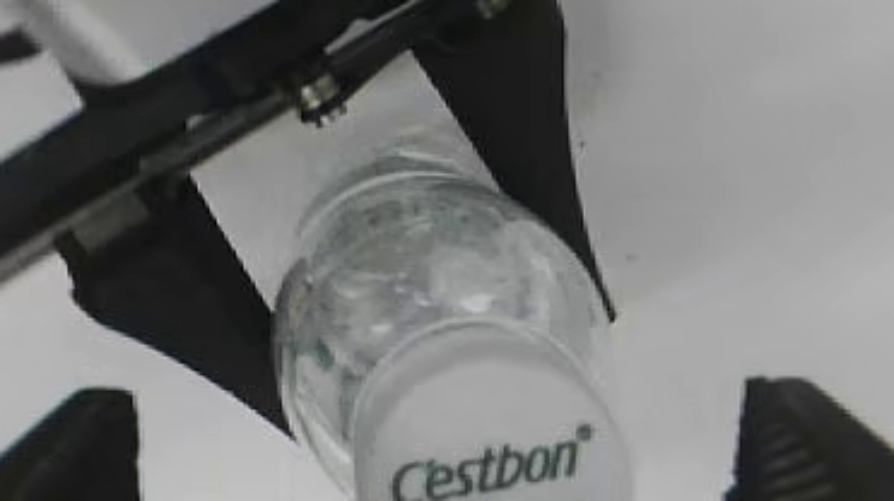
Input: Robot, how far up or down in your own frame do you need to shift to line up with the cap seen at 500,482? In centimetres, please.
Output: 0.8 down
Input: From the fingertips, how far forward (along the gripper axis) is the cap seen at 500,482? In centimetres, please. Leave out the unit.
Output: 0.9
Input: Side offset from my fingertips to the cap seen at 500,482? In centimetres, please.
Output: 0.6 to the right
